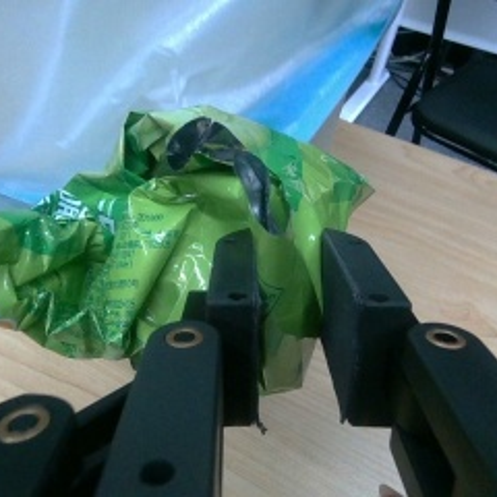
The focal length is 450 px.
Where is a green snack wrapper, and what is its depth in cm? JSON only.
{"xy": [77, 270], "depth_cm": 10.7}
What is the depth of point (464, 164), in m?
0.42
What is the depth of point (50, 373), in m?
0.24
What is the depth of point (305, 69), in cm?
16.6
